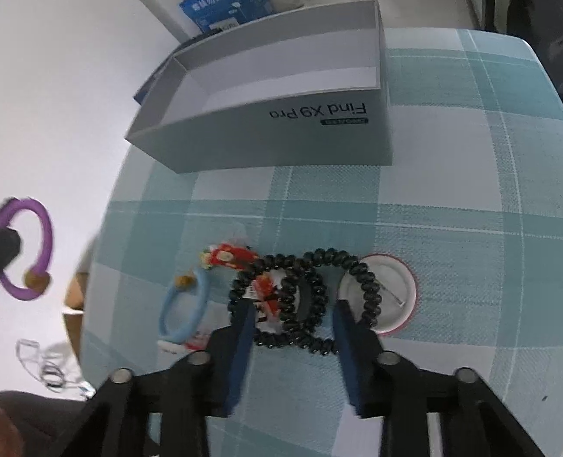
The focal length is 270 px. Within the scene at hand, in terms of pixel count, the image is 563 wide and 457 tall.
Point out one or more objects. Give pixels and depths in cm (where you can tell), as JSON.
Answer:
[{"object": "light blue bracelet", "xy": [166, 318]}, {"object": "red charm", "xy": [227, 255], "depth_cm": 15.2}, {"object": "empty grey box", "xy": [288, 140], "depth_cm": 14.5}, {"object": "round white badge", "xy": [392, 288], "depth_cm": 12.3}, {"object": "teal plaid cloth", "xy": [461, 240], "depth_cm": 11.5}]

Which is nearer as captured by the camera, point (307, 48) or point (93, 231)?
point (307, 48)

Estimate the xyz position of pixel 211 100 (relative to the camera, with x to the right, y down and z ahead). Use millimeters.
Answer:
(-70, -126, 236)

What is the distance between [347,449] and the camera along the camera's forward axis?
103mm

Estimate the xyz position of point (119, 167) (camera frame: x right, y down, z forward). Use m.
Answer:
(-0.601, -0.229, 0.844)

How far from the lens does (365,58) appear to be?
16.3 cm

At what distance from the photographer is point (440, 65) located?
0.149 metres

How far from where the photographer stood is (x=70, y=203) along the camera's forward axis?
694 mm

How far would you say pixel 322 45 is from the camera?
16.4 centimetres

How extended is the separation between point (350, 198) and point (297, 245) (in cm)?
4.1

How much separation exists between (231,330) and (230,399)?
0.102 ft

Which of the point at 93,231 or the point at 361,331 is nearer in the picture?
the point at 361,331

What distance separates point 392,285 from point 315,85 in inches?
6.12

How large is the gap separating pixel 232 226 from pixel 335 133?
3.61 inches

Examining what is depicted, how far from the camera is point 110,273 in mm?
225

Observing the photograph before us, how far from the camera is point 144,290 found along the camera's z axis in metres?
0.197

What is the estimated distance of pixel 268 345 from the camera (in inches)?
5.05

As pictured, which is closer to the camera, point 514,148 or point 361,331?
point 361,331
